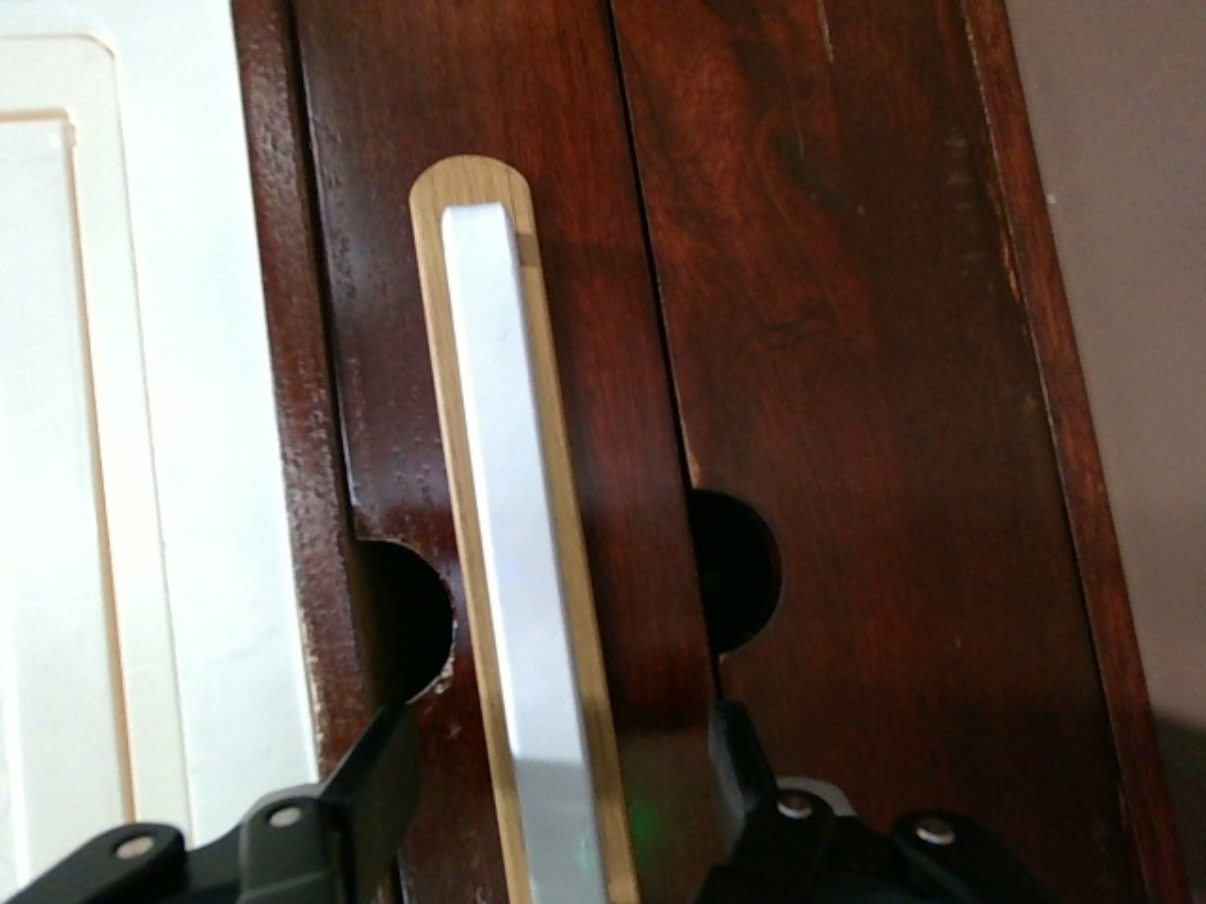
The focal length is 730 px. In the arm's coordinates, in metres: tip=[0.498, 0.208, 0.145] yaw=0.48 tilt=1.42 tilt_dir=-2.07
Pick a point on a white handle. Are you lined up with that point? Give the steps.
White handle: at (505, 490)
Spot straight below the gripper: (593, 689)
Offset right in the picture ≈ -0.020 m
Offset up in the picture ≈ 0.046 m
Picture right, in the arm's axes = (cos(yaw), sin(yaw)) = (cos(0.48), sin(0.48)) = (0.887, 0.462)
Picture up, in the arm's axes = (-sin(yaw), cos(yaw)) = (-0.462, 0.887)
Move = offset right × picture right + offset up × picture up = -0.020 × (0.887, 0.462) + 0.046 × (-0.462, 0.887) = (-0.039, 0.032) m
Goal = tip + move = (0.498, 0.208) + (-0.039, 0.032) = (0.459, 0.240) m
Distance to move = √((-0.039)² + 0.032²) = 0.050 m
Lined up (within 0.02 m)? 0.050 ≥ 0.02, so no
